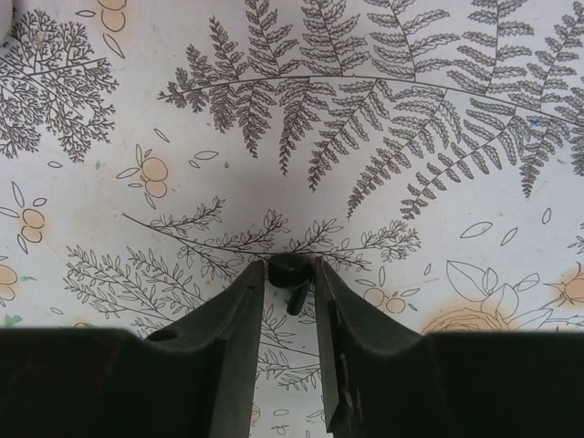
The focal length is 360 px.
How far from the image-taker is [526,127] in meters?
0.125

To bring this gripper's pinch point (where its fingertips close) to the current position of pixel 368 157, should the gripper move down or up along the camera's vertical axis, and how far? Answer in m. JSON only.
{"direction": "up", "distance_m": 0.043}

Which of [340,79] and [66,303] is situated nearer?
[340,79]

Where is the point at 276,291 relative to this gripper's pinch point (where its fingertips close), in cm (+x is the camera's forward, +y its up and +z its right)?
(0.9, -1.1, -0.6)

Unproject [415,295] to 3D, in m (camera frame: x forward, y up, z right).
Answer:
(0.154, -0.031, 0.053)

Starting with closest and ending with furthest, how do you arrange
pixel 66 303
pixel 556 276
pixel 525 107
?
1. pixel 525 107
2. pixel 556 276
3. pixel 66 303

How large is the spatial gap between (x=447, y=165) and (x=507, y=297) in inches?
2.62

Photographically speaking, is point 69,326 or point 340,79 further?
point 69,326

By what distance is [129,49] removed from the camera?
0.124 m

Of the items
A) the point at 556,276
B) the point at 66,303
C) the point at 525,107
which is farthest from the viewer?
the point at 66,303

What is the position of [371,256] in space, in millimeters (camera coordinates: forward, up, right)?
(149, -14, 33)

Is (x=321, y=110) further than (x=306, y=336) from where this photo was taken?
No

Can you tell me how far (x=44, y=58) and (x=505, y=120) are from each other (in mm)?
165

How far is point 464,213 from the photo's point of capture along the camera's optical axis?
0.456 ft

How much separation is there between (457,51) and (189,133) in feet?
0.320

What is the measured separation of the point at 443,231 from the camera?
0.142m

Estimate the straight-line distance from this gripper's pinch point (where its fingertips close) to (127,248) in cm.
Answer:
7.1

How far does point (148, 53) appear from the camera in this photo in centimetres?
12.4

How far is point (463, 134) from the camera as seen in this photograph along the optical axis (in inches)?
5.03

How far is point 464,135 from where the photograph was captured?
128mm

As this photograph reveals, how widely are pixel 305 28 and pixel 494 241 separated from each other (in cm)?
10.8

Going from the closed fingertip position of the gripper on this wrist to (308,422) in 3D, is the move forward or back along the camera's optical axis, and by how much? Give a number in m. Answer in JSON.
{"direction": "forward", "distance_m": 0.039}

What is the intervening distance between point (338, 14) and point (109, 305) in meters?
0.155

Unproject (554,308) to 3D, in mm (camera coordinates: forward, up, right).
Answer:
(153, -37, 113)

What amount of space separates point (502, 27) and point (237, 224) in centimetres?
11.5

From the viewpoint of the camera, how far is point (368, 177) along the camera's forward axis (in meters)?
0.136

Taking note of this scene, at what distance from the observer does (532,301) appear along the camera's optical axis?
0.499ft
